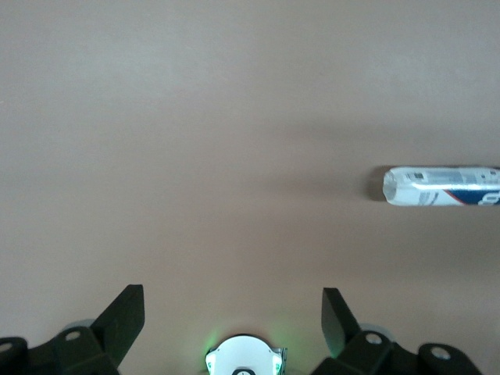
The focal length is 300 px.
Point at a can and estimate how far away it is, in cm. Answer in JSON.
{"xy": [441, 187], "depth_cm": 55.3}
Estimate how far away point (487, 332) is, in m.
0.749
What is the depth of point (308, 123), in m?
0.583
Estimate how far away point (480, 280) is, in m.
0.702
